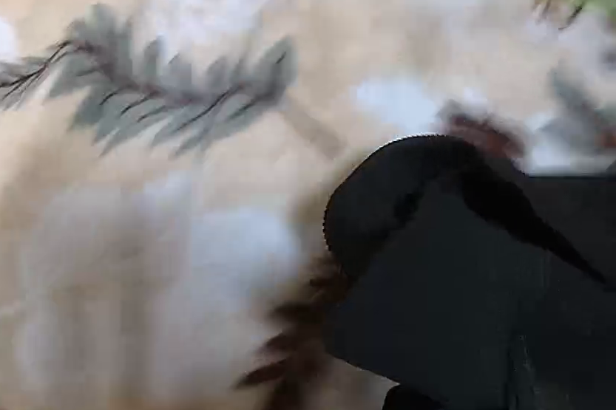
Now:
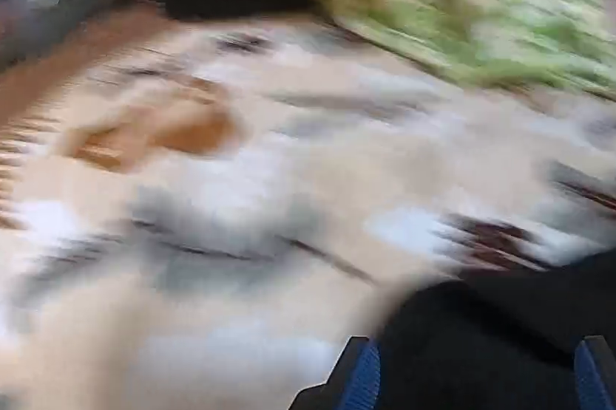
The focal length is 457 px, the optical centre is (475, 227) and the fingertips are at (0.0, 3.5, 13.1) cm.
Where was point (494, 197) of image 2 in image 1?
[490, 89]
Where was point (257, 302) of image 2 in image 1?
[206, 159]
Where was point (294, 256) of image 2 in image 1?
[256, 110]
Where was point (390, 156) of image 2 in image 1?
[386, 21]
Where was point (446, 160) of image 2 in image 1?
[446, 40]
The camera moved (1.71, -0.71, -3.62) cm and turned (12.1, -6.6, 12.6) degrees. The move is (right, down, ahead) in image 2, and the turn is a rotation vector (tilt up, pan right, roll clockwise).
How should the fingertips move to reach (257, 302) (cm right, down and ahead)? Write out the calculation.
Same point in image 1: (206, 159)
Lens distortion: too large to triangulate
Depth ≈ 20.0 cm
Right of the camera ≈ -10.5 cm
Down from the camera ≈ 3.6 cm
From the fingertips = (right, down, depth) − fingertips = (-10.5, 3.6, 20.0) − (0.0, 3.5, 13.1) = (-10.5, 0.1, 6.9) cm
Would the fingertips close on that exact spot? no
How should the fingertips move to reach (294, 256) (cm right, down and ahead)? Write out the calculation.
Same point in image 1: (256, 110)
Lens distortion: too large to triangulate
Depth ≈ 21.3 cm
Right of the camera ≈ -8.9 cm
Down from the camera ≈ 1.4 cm
From the fingertips = (right, down, depth) − fingertips = (-8.9, 1.4, 21.3) − (0.0, 3.5, 13.1) = (-8.9, -2.1, 8.2) cm
Would the fingertips close on that exact spot? no
